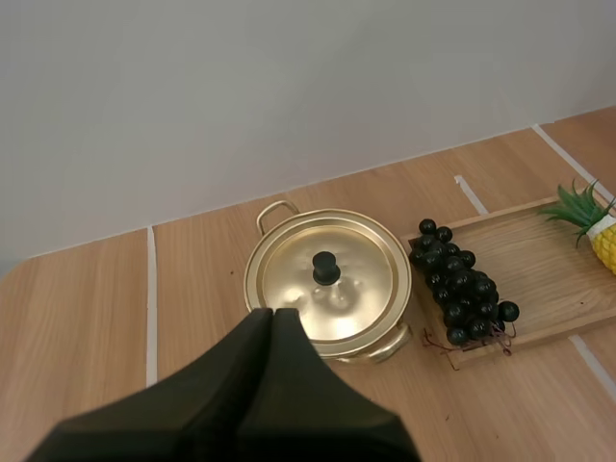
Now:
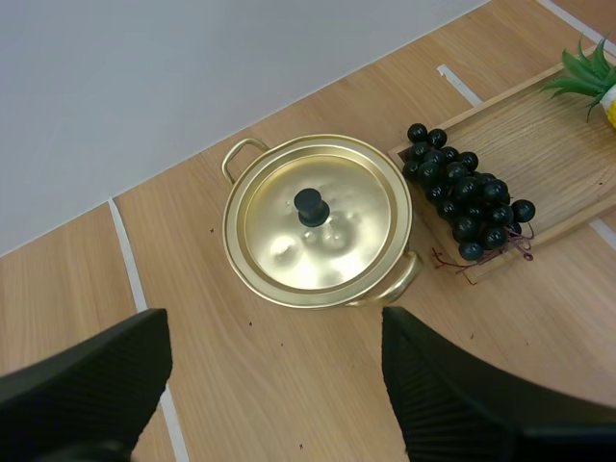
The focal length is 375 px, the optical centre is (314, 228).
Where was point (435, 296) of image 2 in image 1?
[419, 374]
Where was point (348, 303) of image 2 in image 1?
[340, 358]
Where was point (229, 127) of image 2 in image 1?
[267, 188]
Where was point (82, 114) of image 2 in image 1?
[154, 152]
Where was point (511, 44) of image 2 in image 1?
[520, 171]
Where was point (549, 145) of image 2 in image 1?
[540, 261]
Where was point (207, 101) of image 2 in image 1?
[255, 163]
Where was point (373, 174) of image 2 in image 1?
[384, 252]
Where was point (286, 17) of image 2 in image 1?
[336, 113]
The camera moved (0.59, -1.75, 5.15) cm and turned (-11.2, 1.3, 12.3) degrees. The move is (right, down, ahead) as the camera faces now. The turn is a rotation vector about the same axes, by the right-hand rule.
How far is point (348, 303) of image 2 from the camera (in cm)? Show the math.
Match in image 1: (340, 358)
Lens distortion: small
Corrected for the turn = (340, 358) rotated by (11.2, -1.3, -12.3) degrees = (349, 273)
Shift in y = 273 - 303 = -30 px
Pixels from centre = 273 - 228 = 45 px
Depth = (focal length * move down - pixels from centre * move ahead) / shift = (375 * (-1.75) - 45 * 5.15) / (-30) = (-656.25 - 231.75) / (-30) = -888 / (-30) = 29.6 cm
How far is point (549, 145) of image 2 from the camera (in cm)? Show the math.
Match in image 1: (540, 261)
Lens distortion: small
Corrected for the turn = (540, 261) rotated by (11.2, -1.3, -12.3) degrees = (526, 140)
Shift in x = 526 - 549 = -23 px
Pixels from centre = 526 - 314 = 212 px
Depth = (focal length * move right - pixels from centre * move ahead) / shift = (375 * 0.59 - 212 * 5.15) / (-23) = (221.25 - 1091.8) / (-23) = -870.55 / (-23) = 37.9 cm
